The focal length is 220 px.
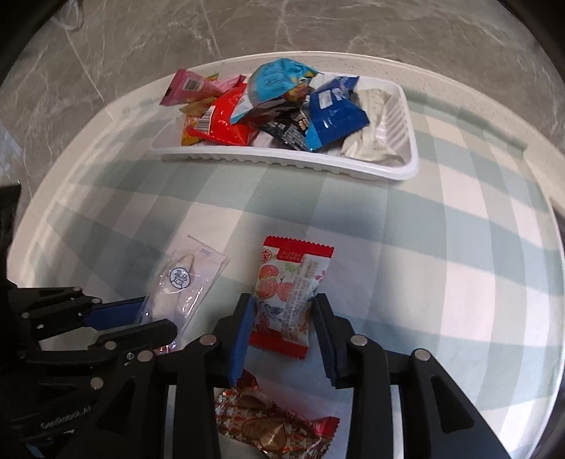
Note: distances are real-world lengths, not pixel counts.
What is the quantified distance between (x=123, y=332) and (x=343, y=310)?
0.436ft

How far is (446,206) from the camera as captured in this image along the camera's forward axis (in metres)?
0.143

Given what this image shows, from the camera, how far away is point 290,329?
4.51 inches

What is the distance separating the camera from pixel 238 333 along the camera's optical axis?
86 millimetres

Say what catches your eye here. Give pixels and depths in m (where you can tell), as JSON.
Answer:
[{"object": "clear packet", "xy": [184, 282]}, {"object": "green-and-white checked cloth", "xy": [441, 265], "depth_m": 0.125}, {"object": "red-and-white fruit packet", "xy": [288, 293], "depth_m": 0.119}, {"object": "red patterned candy packet", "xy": [268, 420], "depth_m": 0.090}]

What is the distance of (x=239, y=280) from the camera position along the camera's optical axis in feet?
0.473

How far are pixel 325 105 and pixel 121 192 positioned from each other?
26.0cm

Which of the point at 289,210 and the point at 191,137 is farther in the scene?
the point at 191,137

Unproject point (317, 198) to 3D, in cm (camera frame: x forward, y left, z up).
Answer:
(16.4, -2.7, 3.6)

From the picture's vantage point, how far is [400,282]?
12.6 cm

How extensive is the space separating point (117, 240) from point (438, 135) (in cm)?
38.3

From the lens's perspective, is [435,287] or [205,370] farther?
[435,287]

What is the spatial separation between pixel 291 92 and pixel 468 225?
0.182m

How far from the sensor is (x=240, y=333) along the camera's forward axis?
0.285 ft

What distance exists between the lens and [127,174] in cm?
23.5

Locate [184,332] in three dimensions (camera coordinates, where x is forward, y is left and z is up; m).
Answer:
(0.132, 0.069, -0.062)

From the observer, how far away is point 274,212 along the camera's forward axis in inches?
6.46

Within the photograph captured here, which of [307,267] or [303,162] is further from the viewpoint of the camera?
[303,162]
